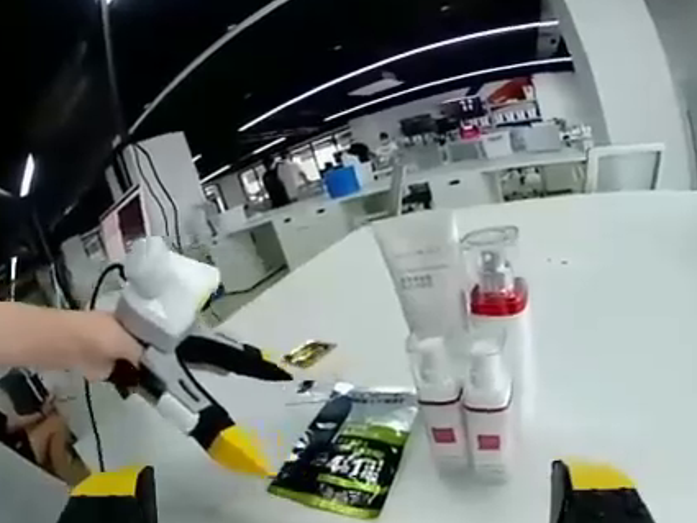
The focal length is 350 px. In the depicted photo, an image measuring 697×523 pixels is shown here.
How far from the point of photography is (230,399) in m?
0.44

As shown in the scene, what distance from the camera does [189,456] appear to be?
331mm

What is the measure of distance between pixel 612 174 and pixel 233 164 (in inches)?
217.97

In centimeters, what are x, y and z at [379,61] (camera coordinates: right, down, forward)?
(42.8, -290.9, 436.4)

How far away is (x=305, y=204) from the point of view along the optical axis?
11.229ft

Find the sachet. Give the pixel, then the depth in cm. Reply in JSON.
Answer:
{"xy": [353, 454], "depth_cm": 27.1}

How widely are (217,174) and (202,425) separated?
19.203 feet

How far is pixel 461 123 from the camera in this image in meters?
4.56

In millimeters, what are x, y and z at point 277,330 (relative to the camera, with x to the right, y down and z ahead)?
(-131, 125, 618)

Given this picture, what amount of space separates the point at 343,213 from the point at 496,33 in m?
3.75

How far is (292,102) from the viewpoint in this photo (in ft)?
16.23

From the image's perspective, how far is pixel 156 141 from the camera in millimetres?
4178

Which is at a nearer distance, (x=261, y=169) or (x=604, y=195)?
(x=604, y=195)

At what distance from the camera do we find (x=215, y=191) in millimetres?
5459

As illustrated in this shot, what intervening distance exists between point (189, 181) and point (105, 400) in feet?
14.52

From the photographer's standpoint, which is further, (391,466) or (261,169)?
(261,169)

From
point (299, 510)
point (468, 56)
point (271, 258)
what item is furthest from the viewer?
point (468, 56)

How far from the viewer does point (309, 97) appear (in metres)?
5.01
